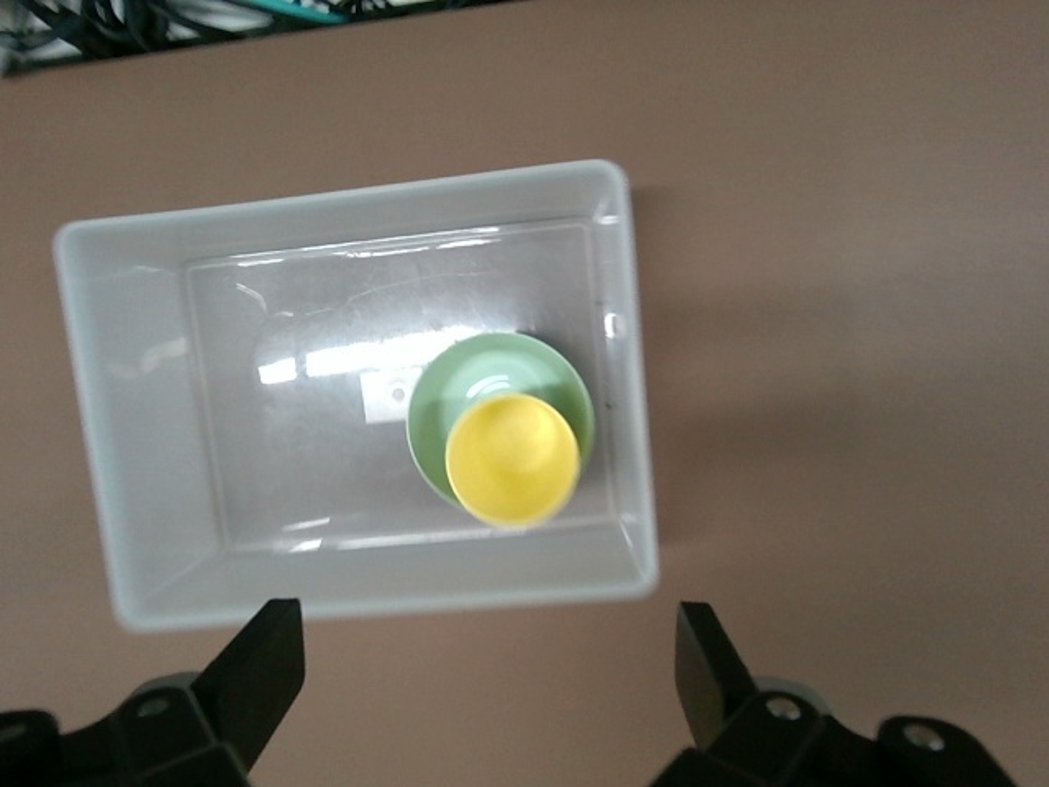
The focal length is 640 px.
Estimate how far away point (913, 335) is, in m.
0.440
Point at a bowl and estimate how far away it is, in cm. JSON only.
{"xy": [477, 376], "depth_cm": 45.2}
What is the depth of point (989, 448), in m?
0.444
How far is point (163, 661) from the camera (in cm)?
48.6
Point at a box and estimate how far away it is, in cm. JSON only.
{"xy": [99, 428], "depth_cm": 37.0}
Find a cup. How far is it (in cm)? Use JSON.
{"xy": [512, 459], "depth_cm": 37.8}
